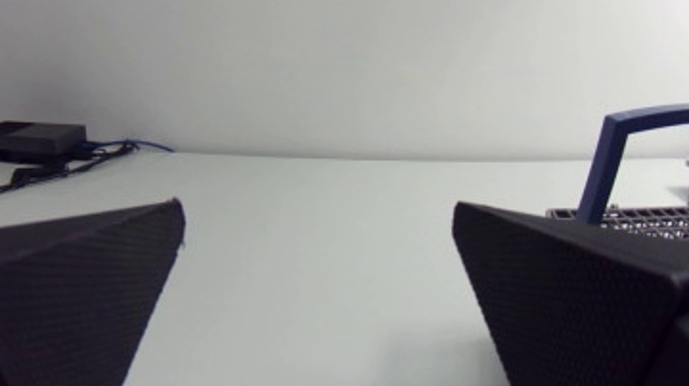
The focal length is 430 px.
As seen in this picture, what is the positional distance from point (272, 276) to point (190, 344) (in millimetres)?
126

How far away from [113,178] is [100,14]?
0.347 m

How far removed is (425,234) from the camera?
20.97 inches

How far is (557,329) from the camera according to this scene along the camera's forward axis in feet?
0.240

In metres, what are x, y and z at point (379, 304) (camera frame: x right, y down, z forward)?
(0.033, 0.106, 0.399)

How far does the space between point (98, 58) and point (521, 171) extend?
85.1 cm

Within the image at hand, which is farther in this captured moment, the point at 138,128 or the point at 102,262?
the point at 138,128

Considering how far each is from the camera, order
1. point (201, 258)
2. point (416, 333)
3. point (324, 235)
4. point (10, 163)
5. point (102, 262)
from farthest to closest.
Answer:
point (10, 163)
point (324, 235)
point (201, 258)
point (416, 333)
point (102, 262)

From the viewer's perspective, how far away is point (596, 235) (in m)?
0.074

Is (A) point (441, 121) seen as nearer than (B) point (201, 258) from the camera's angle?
No

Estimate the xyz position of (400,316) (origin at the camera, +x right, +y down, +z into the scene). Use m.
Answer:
(0.051, 0.113, 0.382)

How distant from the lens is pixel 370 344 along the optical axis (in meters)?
0.348

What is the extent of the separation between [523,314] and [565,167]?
790 millimetres

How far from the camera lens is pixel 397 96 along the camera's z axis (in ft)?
2.536

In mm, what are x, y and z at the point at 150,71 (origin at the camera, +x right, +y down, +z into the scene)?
(-377, -225, 754)

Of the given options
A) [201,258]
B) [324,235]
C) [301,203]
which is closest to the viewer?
[201,258]

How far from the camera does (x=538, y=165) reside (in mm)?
780

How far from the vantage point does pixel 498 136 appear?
2.628 feet

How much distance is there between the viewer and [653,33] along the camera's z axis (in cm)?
71.6

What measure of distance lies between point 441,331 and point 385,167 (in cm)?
44.1

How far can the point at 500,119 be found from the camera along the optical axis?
0.788 metres

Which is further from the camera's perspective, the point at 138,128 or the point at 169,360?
the point at 138,128

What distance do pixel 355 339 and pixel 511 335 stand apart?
0.279m
